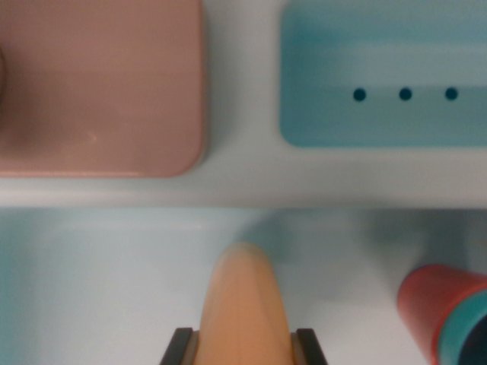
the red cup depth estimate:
15.7 cm.
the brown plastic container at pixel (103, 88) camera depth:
11.1 cm.
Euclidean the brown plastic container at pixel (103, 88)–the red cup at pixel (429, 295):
12.1 cm.
